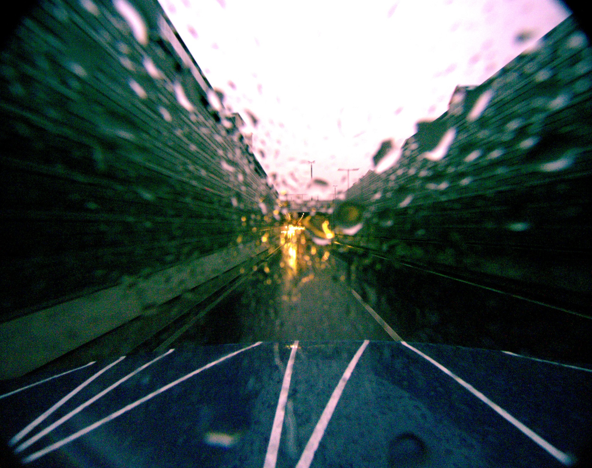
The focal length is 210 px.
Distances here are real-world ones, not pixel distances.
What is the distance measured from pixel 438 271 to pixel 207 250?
819 cm

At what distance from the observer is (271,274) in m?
8.57

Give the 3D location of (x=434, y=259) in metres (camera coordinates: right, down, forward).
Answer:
(5.44, 0.91, 8.23)

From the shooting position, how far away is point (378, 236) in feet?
47.2

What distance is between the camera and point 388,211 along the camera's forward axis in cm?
1277

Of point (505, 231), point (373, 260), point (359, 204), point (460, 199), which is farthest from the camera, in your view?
point (359, 204)

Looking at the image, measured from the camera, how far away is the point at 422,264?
907 centimetres

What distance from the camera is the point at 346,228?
2414cm

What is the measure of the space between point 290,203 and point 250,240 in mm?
22004

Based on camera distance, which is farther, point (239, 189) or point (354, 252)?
point (354, 252)

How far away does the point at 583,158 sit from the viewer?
4015mm

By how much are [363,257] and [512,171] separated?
12.5m

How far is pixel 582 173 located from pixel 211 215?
28.8 ft

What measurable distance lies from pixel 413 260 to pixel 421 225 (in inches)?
65.7

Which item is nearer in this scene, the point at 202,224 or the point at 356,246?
the point at 202,224

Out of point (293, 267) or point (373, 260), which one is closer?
point (293, 267)

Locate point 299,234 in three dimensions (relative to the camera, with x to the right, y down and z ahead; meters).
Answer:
(0.81, -0.48, 68.14)

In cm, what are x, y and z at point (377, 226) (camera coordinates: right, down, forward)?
(567, -72, 1472)

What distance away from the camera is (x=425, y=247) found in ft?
28.6

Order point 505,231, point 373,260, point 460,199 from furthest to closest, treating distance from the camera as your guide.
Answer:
point 373,260 → point 460,199 → point 505,231

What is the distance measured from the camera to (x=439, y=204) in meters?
8.10

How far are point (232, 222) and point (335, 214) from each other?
962 inches

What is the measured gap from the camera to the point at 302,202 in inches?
1305
